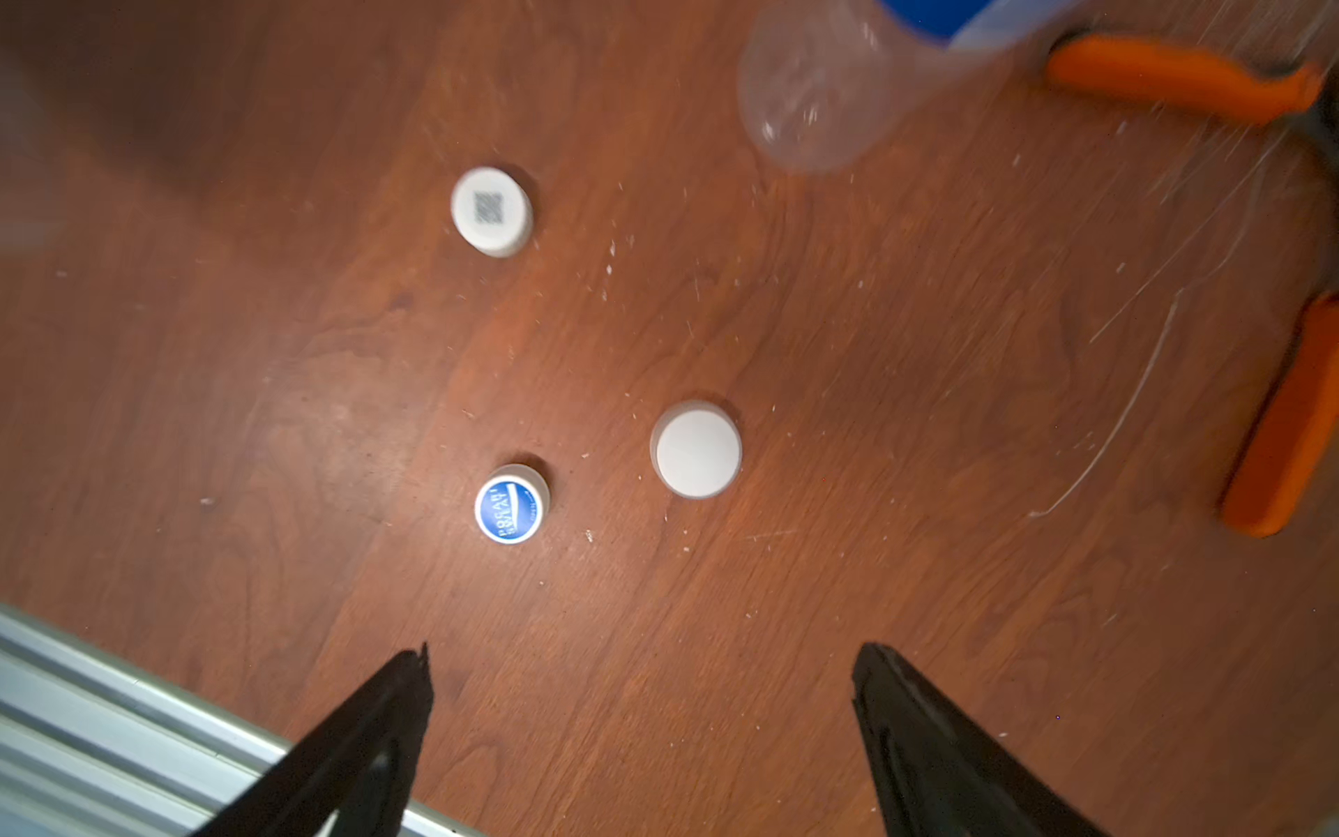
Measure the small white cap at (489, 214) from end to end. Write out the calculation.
Real span ≈ 2.9 cm
Endpoints: (469, 242), (515, 181)
Apparent span = √((515 - 469)² + (242 - 181)²) = 76 px
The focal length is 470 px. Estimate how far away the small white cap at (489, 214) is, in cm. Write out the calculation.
Depth = focal length × real span / apparent span = 470 × 2.9 / 76 = 17.9 cm
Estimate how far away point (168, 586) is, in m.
0.22
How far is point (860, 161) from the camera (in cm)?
20.5
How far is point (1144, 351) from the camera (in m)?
0.23
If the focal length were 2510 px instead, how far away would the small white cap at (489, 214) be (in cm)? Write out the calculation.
Depth = focal length × real span / apparent span = 2510 × 2.9 / 76 = 95.8 cm
